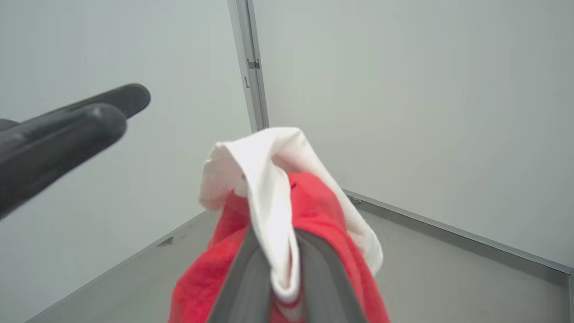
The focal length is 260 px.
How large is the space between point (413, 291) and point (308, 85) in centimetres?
65.1

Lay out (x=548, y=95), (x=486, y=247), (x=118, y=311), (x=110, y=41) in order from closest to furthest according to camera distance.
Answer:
1. (x=548, y=95)
2. (x=110, y=41)
3. (x=118, y=311)
4. (x=486, y=247)

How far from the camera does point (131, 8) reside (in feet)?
1.930

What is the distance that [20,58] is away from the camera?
0.472 m

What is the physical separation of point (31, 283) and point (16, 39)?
1.787 ft

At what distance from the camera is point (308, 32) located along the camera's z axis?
77.6 centimetres

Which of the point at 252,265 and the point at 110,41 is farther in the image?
the point at 110,41

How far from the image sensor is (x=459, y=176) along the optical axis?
664 mm

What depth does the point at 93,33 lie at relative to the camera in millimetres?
549

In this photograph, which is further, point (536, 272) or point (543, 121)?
point (536, 272)

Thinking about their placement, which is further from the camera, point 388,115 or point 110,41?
point 388,115

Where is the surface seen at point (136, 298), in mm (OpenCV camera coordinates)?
(-416, 379, 685)

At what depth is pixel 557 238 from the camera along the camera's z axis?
1.880ft

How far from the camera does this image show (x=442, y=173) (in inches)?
27.04

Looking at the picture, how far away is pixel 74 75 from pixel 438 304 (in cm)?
97.7

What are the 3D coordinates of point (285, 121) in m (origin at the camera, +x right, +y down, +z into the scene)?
(-0.007, -0.144, 0.958)

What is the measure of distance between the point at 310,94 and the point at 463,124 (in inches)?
17.12

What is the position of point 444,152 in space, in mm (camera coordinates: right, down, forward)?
(393, -23, 665)

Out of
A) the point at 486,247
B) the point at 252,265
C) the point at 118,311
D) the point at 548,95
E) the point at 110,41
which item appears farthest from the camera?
the point at 486,247

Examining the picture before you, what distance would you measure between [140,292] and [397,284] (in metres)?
0.701

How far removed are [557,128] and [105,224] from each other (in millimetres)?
1048

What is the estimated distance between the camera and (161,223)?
30.83 inches

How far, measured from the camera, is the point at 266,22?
852 mm
